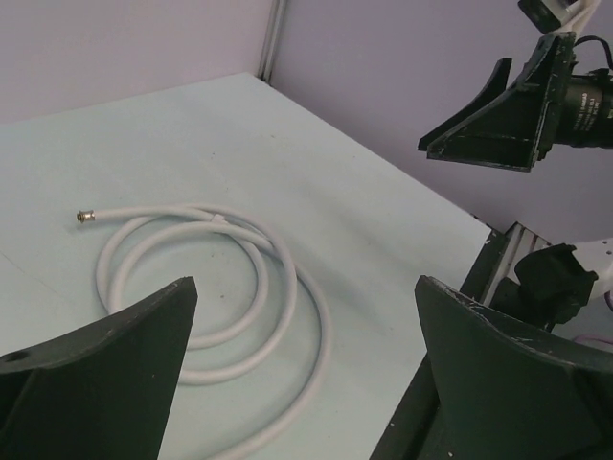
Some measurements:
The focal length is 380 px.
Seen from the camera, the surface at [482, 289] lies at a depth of 25.1 in.
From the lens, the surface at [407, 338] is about 20.3 in away.
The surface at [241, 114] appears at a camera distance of 31.9 in.
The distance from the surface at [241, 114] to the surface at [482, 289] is 23.3 in.
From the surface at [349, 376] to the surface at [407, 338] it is 4.4 in.
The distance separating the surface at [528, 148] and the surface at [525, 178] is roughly 21.3 in.
